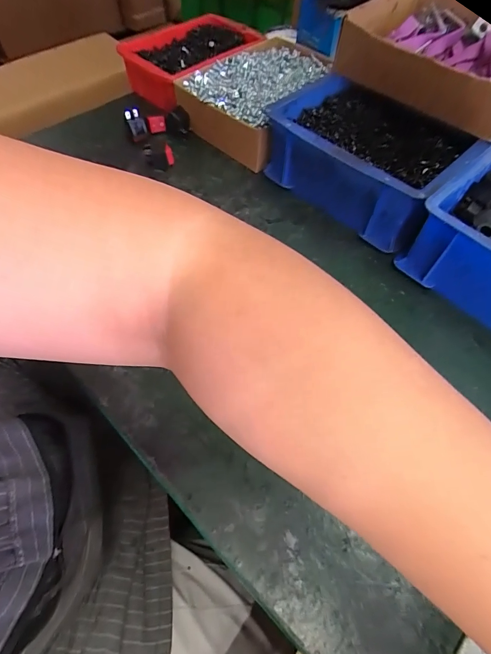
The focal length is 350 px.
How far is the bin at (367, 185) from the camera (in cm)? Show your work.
Opposite edges: (268, 108), (423, 215)
Physical size ≈ 22.5 cm
Size in the image = √((423 − 268)² + (215 − 108)²) = 188 px
Depth = focal length × physical size ÷ size in the image = 350 × 22.5 ÷ 188 = 41.9 cm
